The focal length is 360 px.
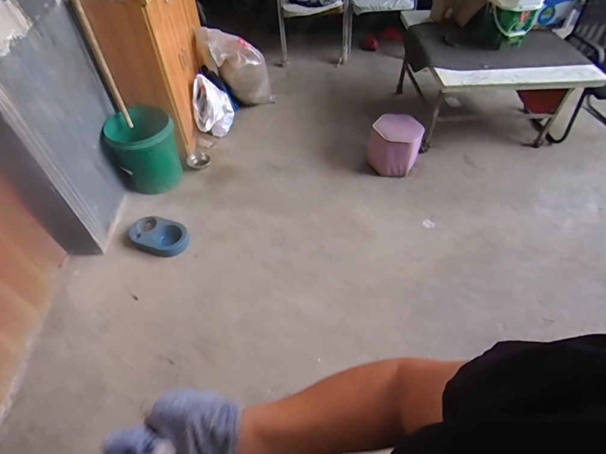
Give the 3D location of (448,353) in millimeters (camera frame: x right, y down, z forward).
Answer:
(528, 458, 1294)

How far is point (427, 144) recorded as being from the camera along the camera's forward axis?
202.3 centimetres

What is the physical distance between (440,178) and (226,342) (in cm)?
131.9

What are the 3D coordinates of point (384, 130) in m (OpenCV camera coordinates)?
(0.415, -0.492, 1.820)

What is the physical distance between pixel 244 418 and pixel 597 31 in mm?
2669

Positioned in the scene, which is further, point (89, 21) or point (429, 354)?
point (89, 21)

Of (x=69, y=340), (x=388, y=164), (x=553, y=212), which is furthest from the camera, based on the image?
(x=388, y=164)

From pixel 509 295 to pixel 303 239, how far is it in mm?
898

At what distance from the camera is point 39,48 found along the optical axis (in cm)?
138.8

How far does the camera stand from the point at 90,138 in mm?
1709

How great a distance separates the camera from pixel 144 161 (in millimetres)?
1844

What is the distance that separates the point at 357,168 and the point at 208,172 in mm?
867

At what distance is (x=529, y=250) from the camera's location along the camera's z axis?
4.982ft

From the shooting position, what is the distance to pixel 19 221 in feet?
4.717

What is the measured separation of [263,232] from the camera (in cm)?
177.9

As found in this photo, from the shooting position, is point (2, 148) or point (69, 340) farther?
point (69, 340)

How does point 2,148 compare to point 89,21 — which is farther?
point 89,21

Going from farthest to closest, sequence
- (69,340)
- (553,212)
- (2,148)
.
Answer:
(553,212) > (69,340) > (2,148)

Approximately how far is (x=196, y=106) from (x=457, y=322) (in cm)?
185.6

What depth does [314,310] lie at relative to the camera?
4.888 feet

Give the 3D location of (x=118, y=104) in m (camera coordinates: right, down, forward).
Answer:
(-0.976, -0.649, 1.886)

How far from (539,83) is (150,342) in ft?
6.254

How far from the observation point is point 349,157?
6.819ft
